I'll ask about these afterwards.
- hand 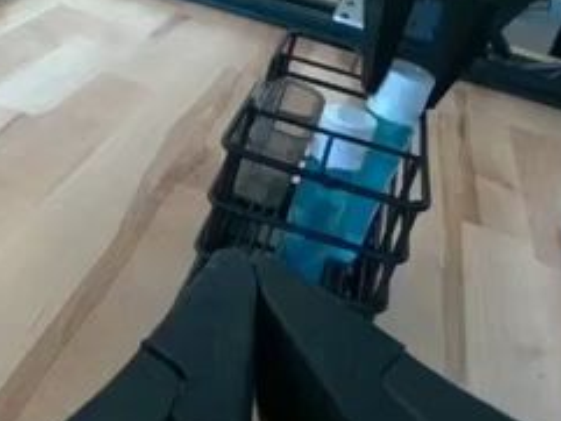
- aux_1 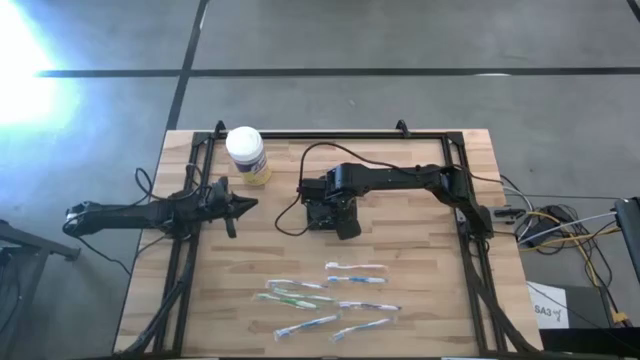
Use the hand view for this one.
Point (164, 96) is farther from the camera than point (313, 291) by 45.1 cm.
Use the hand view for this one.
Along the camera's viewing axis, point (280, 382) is 8.5 cm out.
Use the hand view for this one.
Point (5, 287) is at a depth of 33.9 cm.
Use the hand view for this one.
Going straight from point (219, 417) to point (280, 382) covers 2.4 cm.
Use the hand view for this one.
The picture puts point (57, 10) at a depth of 63.9 cm.
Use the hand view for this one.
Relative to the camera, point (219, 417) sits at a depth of 6.2 cm.
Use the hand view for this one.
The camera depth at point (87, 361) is 31.8 cm.
